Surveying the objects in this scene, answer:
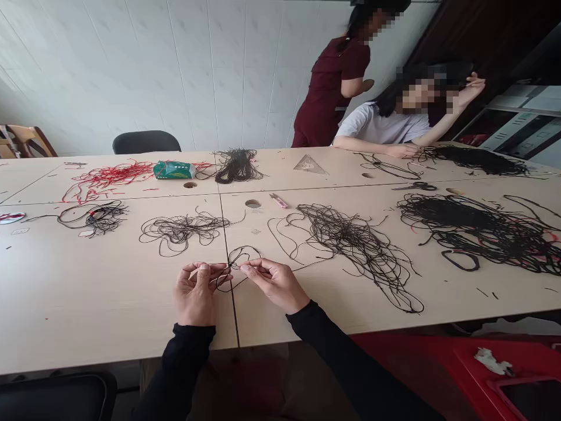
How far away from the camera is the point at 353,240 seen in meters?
0.507

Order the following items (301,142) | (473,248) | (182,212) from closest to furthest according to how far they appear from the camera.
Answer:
(182,212), (473,248), (301,142)

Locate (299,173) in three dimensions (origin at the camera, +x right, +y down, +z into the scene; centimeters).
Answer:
(6.7, -20.2, 79.8)

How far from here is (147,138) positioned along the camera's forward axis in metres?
1.109

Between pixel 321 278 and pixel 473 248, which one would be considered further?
pixel 473 248

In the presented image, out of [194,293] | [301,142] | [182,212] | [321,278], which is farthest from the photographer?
[301,142]

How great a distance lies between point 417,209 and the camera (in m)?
0.661

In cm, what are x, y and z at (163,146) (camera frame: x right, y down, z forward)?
(-83.0, -61.6, 116.8)

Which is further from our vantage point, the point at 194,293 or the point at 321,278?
the point at 321,278

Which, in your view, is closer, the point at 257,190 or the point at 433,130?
the point at 257,190

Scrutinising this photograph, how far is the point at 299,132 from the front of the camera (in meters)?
1.641

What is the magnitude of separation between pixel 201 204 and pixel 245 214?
0.150 metres

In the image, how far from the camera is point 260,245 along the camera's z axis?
44.0cm

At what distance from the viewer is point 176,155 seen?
86.0 cm

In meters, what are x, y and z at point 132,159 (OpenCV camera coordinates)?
(-0.711, -0.334, 0.750)

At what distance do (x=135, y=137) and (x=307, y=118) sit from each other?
1244 mm

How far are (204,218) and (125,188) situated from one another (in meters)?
0.379

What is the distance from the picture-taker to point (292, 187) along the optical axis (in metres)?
0.693

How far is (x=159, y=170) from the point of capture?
0.599m

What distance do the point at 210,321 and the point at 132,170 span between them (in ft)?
2.623

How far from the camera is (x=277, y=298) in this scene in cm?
29.0

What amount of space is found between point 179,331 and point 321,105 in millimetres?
1618

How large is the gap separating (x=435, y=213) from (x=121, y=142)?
1.697 meters
